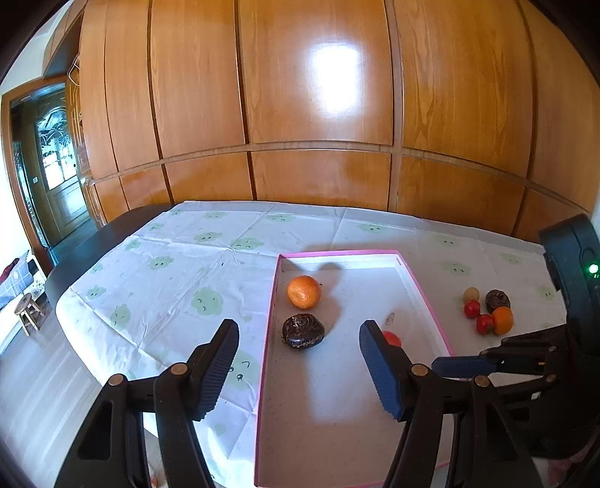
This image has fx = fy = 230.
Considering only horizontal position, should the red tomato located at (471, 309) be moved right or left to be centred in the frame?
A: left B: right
A

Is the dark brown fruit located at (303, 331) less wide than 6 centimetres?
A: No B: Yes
B

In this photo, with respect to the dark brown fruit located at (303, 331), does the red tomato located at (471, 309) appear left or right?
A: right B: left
A

